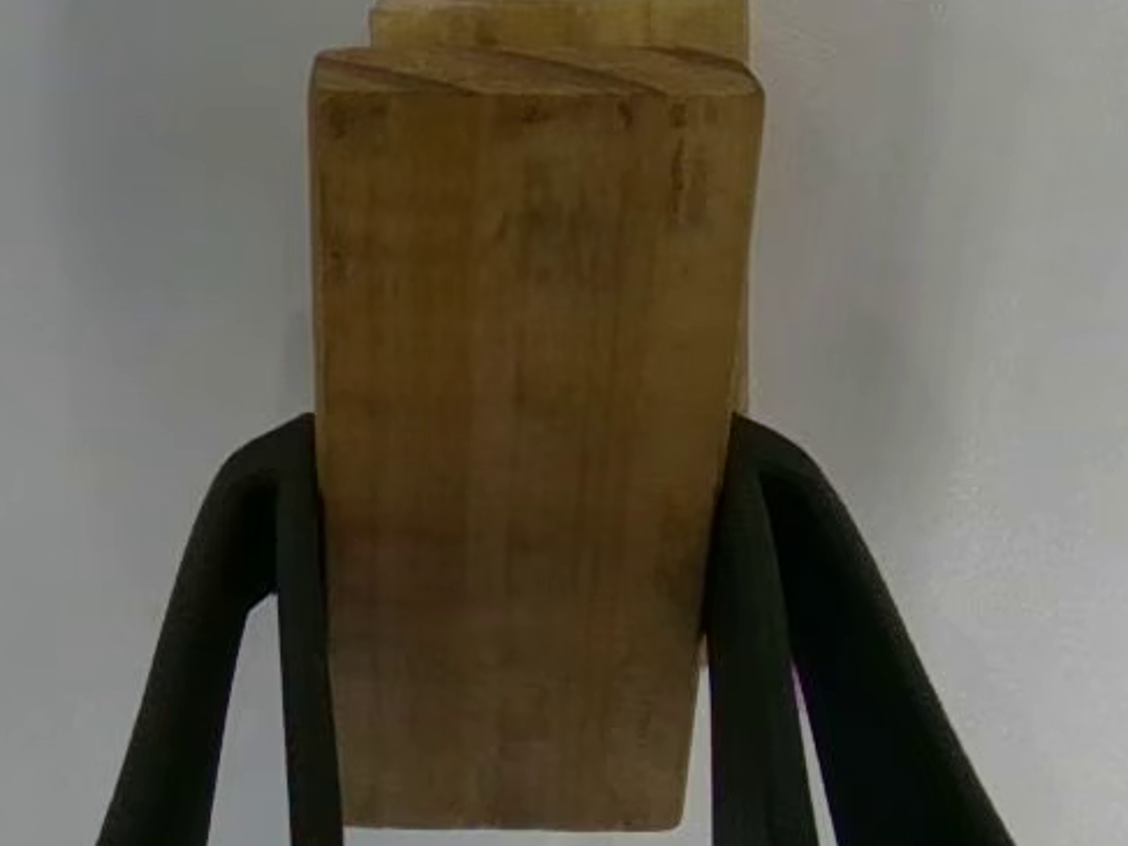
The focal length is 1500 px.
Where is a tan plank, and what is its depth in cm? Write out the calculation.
Location: (533, 179)
Opposite edges: (318, 439), (723, 439)
Apparent span = 723 − 318 = 405 px
Physical span ≈ 3.3 cm
Distance from the camera = focal length × physical span ÷ apparent span = 1500 × 3.3 ÷ 405 = 12.2 cm
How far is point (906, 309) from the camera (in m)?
0.19
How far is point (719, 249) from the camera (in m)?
0.11
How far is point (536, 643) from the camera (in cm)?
13.0
